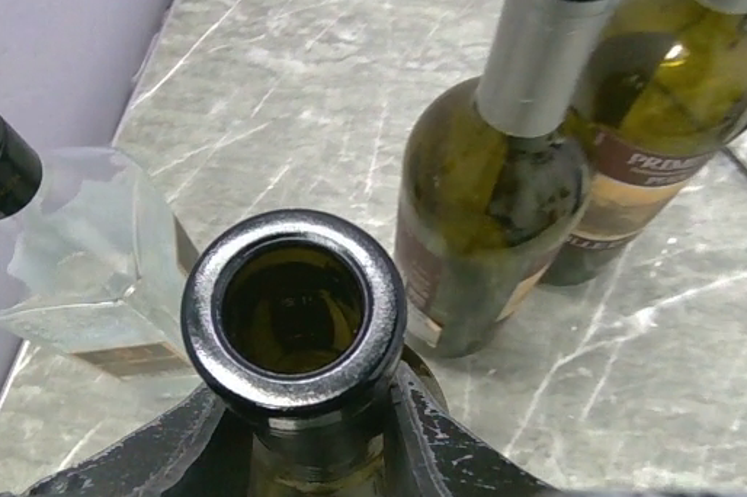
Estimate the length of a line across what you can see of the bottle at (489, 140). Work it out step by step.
Actual size ~ 6.3 cm
Endpoints: (415, 124), (586, 161)
Size in pixels = sqrt((586 - 415)**2 + (161 - 124)**2) = 175 px
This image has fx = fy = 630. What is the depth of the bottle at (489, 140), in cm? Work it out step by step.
Distance = focal length * actual size / size in pixels = 630 * 6.3 / 175 = 22.7 cm
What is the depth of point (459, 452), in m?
0.089
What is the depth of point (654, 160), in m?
0.261
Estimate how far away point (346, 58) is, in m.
0.481
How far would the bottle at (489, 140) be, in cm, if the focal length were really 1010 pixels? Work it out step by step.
Distance = focal length * actual size / size in pixels = 1010 * 6.3 / 175 = 36.4 cm
